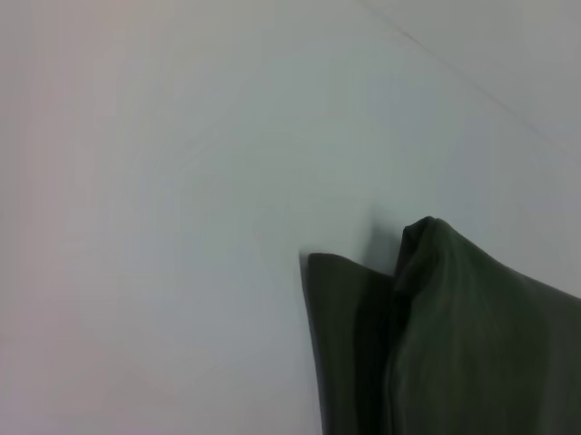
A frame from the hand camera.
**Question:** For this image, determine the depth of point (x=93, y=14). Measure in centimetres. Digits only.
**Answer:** 21.7

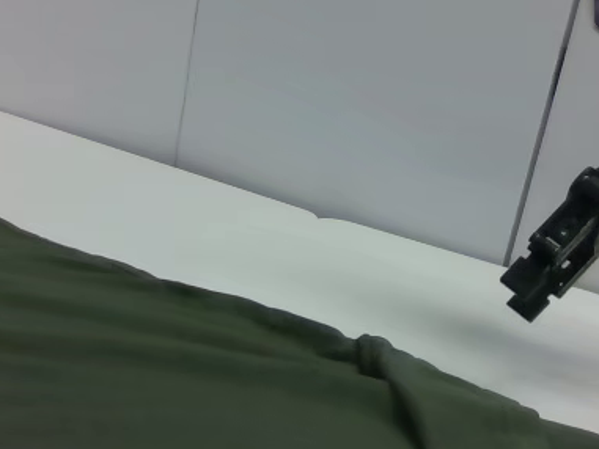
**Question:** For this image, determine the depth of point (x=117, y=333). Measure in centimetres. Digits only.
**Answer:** 59.2

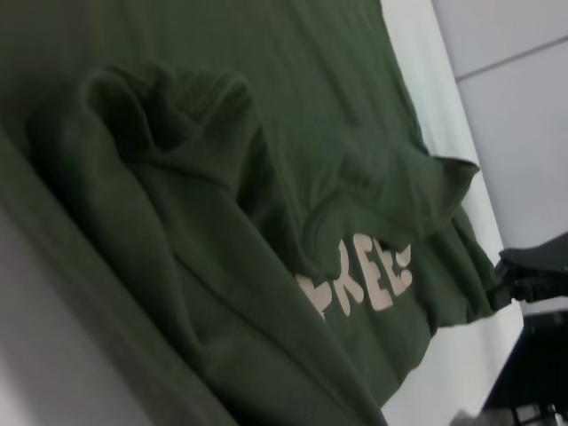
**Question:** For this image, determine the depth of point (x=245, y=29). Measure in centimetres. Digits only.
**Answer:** 32.1

